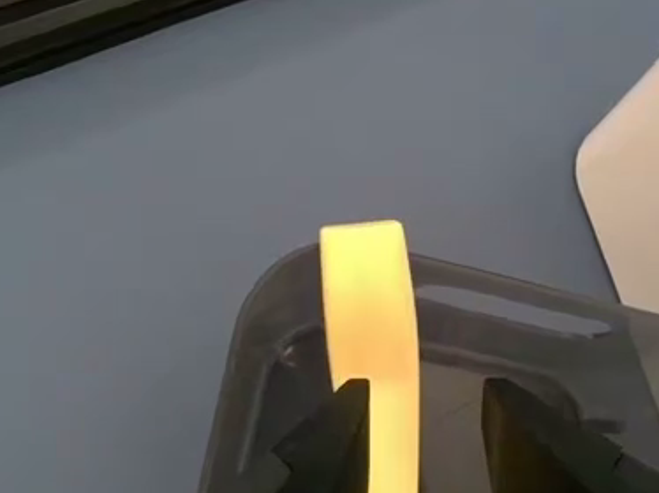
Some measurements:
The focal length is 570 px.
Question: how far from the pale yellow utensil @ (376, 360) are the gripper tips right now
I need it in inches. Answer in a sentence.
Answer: It measures 0.6 in.

